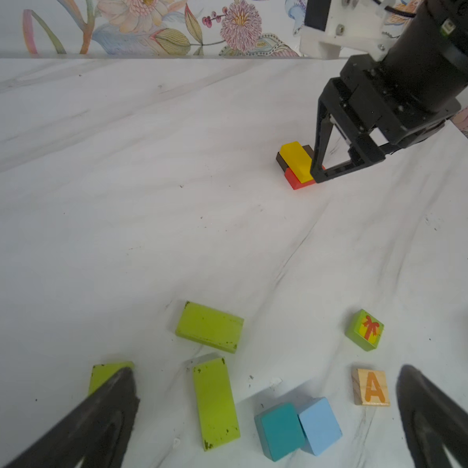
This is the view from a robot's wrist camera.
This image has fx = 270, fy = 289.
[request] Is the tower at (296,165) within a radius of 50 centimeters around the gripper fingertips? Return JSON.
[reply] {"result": true}
